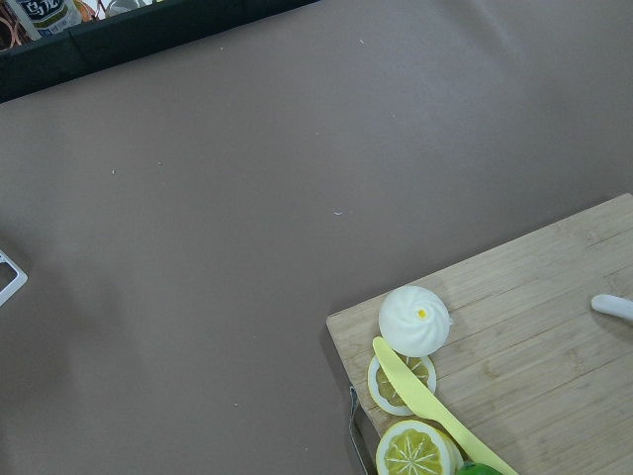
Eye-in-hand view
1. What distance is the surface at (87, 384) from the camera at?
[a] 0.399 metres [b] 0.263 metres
[a] 0.399 metres
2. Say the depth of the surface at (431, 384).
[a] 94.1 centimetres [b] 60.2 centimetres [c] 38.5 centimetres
[c] 38.5 centimetres
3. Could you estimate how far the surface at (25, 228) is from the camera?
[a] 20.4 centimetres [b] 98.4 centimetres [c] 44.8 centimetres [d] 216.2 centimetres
[c] 44.8 centimetres
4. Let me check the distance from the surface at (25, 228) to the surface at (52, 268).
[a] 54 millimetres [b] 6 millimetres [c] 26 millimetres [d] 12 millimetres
[a] 54 millimetres
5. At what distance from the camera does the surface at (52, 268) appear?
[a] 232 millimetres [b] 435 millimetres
[b] 435 millimetres
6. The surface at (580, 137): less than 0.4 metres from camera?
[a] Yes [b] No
[b] No
